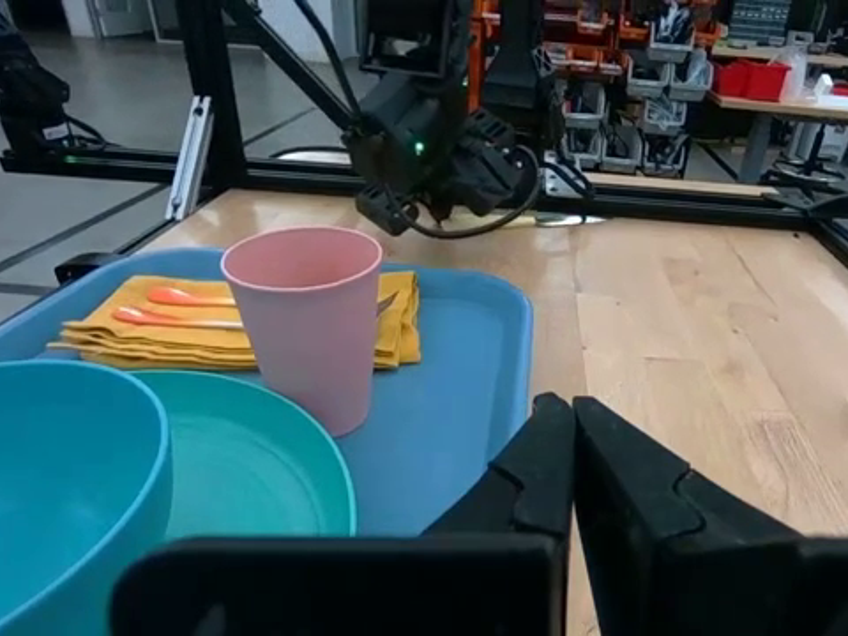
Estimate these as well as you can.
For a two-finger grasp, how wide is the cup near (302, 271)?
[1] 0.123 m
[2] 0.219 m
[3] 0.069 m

[3]

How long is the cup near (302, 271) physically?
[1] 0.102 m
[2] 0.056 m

[1]

